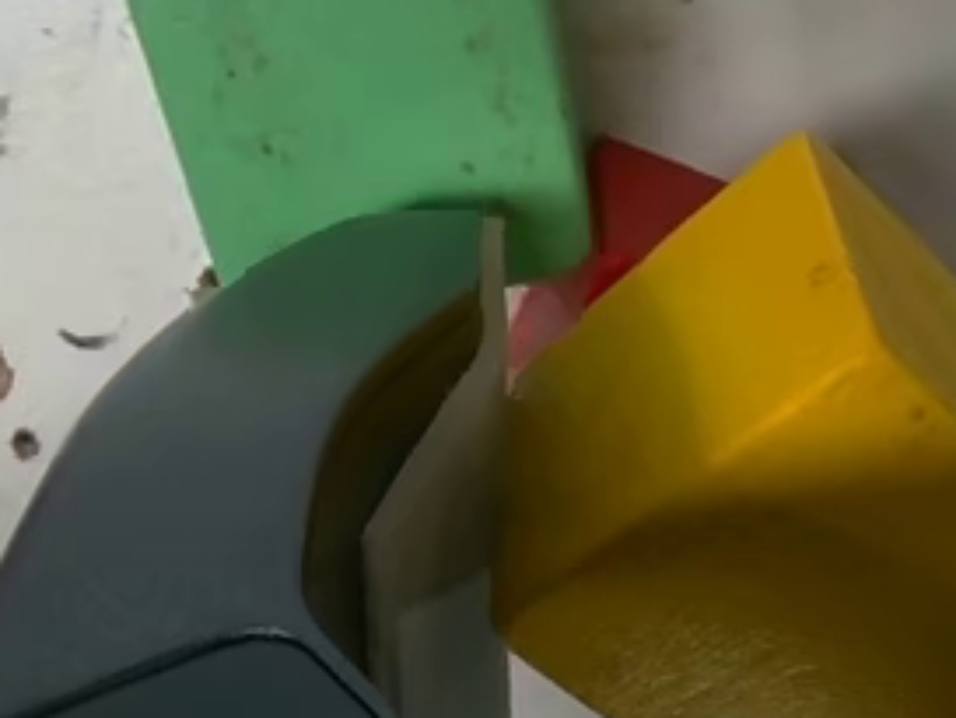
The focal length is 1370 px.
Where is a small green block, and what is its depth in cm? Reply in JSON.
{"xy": [355, 47], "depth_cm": 13.9}
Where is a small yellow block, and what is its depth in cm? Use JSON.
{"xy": [821, 474], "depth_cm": 10.3}
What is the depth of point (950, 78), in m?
0.18
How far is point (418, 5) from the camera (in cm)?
13.6
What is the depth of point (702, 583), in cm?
10.9
